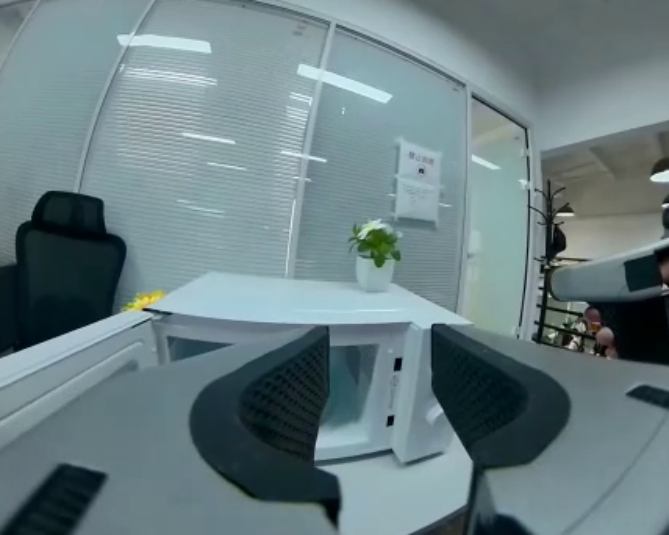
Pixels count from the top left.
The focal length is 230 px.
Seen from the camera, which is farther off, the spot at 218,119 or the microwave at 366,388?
The spot at 218,119, it's more distant.
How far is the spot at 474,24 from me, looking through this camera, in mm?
1214 mm from the camera.
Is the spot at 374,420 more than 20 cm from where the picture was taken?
yes
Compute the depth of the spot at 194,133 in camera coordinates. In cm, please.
Estimated at 95.9 cm.
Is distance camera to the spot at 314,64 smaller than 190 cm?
yes
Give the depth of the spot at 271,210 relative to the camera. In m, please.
I'd say 1.126 m.
